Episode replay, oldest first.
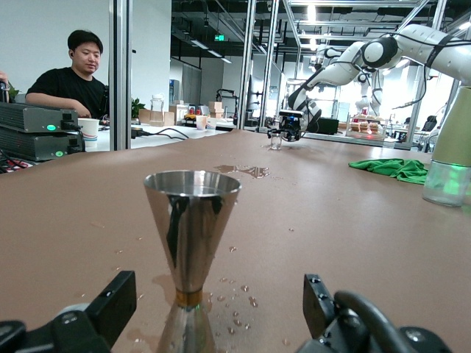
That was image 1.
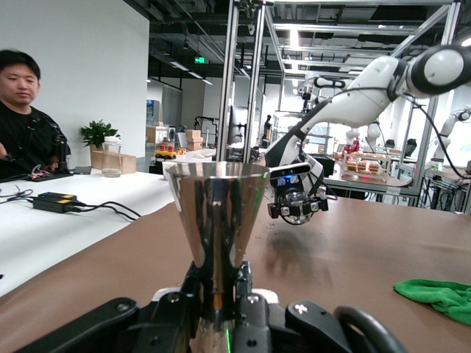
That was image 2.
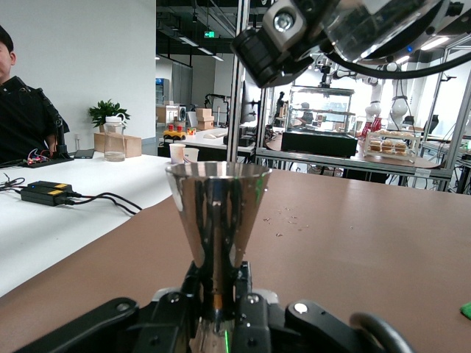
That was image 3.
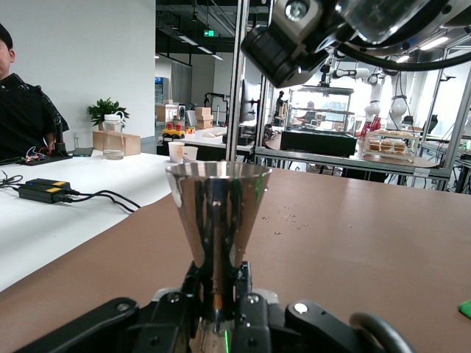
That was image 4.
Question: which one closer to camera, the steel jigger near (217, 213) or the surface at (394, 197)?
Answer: the steel jigger near (217, 213)

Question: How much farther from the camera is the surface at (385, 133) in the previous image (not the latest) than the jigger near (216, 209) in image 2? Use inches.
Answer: 72.9 in

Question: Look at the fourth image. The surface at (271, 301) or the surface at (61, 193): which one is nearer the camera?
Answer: the surface at (271, 301)

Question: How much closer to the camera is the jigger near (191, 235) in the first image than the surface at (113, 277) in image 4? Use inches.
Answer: 12.4 in

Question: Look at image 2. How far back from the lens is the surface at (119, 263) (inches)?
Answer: 22.2 in

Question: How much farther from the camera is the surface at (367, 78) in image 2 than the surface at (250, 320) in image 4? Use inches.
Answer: 24.5 in

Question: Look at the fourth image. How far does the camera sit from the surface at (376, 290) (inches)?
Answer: 18.4 in

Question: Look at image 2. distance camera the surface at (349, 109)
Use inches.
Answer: 29.5 in

